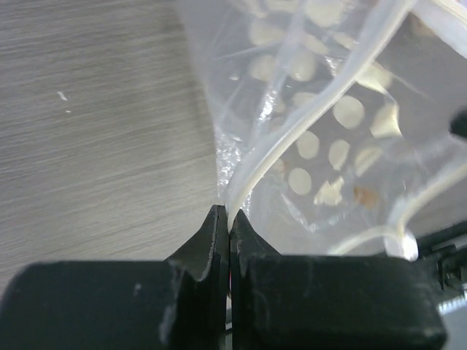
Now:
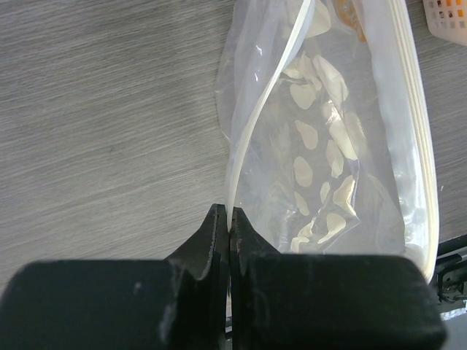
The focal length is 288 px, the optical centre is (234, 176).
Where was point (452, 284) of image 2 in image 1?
[451, 271]
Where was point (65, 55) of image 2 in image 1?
[142, 47]
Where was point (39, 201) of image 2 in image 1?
[100, 169]
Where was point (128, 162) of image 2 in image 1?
[180, 138]
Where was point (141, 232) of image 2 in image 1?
[185, 205]
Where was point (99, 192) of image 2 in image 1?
[153, 163]
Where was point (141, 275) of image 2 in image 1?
on the gripper
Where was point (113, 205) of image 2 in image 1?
[163, 177]
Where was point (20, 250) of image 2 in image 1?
[75, 217]
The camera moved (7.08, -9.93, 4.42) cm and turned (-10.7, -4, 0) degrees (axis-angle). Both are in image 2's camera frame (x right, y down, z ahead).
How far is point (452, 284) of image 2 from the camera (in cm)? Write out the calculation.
Match in image 1: (451, 271)
Lens distortion: small
Without the rotation = (451, 271) rotated by (10.7, 4, 0) degrees = (474, 218)
Disparity in y = 218 - 284 = -66 px
Pixels from centre = 218 - 176 = 42 px
Depth = (focal length × move down - pixels from centre × move ahead) / disparity = (288 × (-9.93) - 42 × 4.42) / (-66) = (-2859.84 - 185.64) / (-66) = -3045.48 / (-66) = 46.1 cm
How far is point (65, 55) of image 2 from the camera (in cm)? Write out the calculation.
Match in image 1: (142, 47)
Lens distortion: small
Without the rotation = (142, 47) rotated by (10.7, 4, 0) degrees = (155, -21)
Disparity in x = 155 - 65 = 90 px
Pixels from centre = 155 - 234 = -79 px
Depth = (focal length × move right - pixels from centre × move ahead) / disparity = (288 × 7.08 - (-79) × 4.42) / 90 = (2039.04 - (-349.18)) / 90 = 2388.22 / 90 = 26.5 cm
